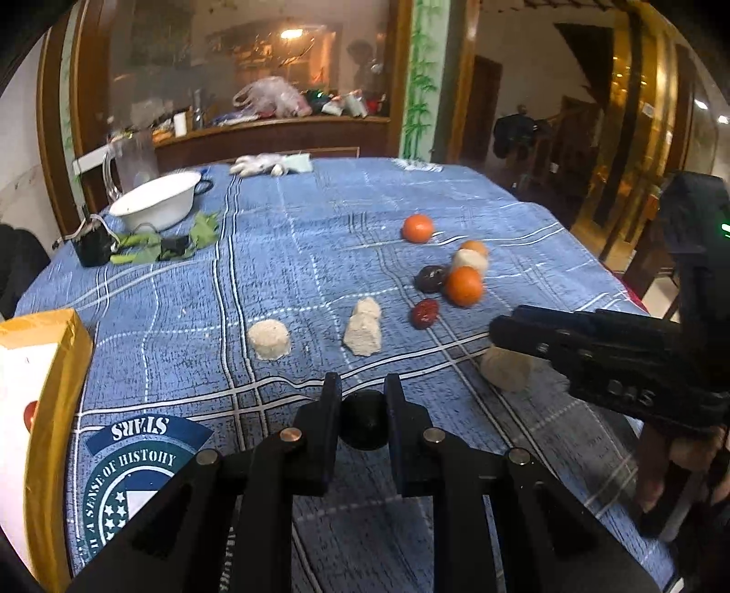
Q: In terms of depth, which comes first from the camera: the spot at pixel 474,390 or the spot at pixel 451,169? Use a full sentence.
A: Depth-wise, of the spot at pixel 474,390 and the spot at pixel 451,169, the nearer is the spot at pixel 474,390.
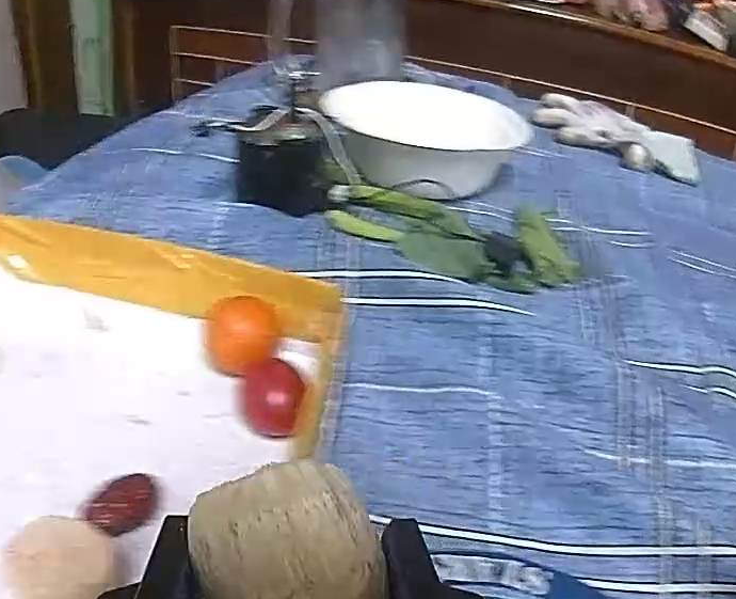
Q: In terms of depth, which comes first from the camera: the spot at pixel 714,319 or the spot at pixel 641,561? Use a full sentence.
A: Depth-wise, of the spot at pixel 714,319 and the spot at pixel 641,561, the nearer is the spot at pixel 641,561.
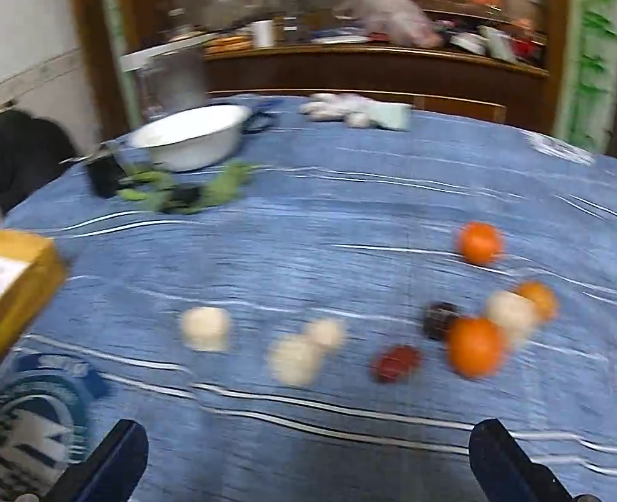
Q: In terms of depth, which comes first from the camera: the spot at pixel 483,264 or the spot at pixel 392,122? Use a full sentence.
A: Depth-wise, of the spot at pixel 483,264 and the spot at pixel 392,122, the nearer is the spot at pixel 483,264.
